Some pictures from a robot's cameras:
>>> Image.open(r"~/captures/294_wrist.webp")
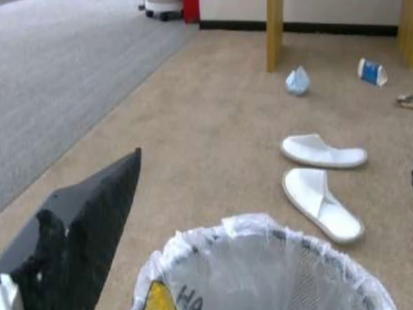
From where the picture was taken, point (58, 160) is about 1.13m away.
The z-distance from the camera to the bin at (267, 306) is 0.38m.
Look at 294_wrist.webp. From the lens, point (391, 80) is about 1.35m away.
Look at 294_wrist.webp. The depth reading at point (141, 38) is 2.17m.
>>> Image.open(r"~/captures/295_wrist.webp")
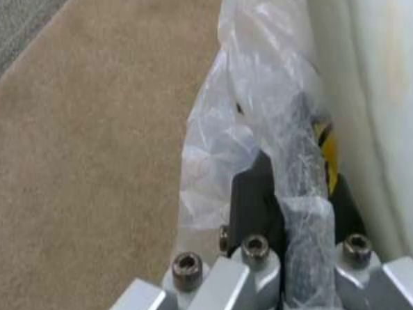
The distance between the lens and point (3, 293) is 0.42m.
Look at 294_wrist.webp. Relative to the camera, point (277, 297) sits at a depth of 0.37m.
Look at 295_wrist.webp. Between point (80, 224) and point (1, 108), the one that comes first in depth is point (80, 224).
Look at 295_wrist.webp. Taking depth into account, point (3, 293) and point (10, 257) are 0.03m apart.
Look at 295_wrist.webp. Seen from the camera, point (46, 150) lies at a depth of 0.51m.
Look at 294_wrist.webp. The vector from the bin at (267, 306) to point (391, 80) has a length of 1.27m.
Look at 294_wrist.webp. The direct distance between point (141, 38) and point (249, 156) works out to 1.37m.
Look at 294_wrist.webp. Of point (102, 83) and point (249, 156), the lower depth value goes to point (249, 156).
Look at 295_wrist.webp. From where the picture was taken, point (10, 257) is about 0.44m away.
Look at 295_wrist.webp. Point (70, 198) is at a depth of 0.48m.
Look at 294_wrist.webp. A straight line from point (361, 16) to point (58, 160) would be 1.68m long.
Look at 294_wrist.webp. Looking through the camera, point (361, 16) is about 1.88m away.
